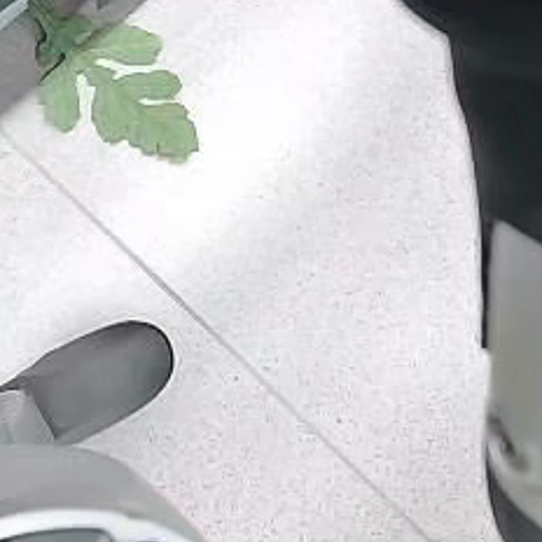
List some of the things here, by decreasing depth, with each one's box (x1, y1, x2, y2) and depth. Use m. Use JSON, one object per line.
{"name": "green leaf", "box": [82, 23, 164, 65], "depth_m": 0.680}
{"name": "green leaf", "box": [117, 70, 182, 100], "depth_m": 0.668}
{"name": "green leaf", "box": [37, 63, 79, 133], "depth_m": 0.649}

